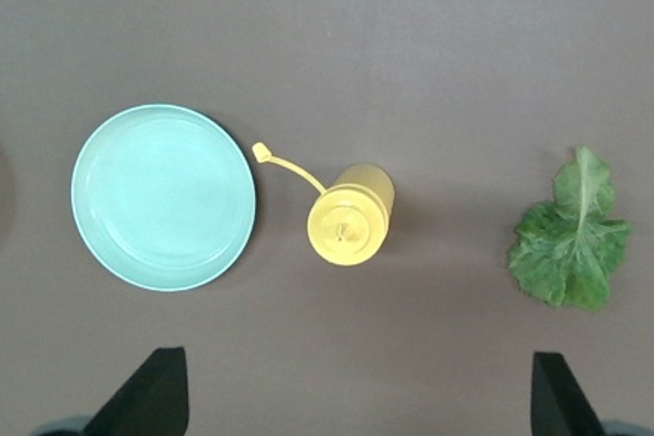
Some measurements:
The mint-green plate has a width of 19 centimetres.
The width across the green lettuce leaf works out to 11 centimetres.
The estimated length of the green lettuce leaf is 16 centimetres.
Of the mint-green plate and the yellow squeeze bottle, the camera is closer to the yellow squeeze bottle.
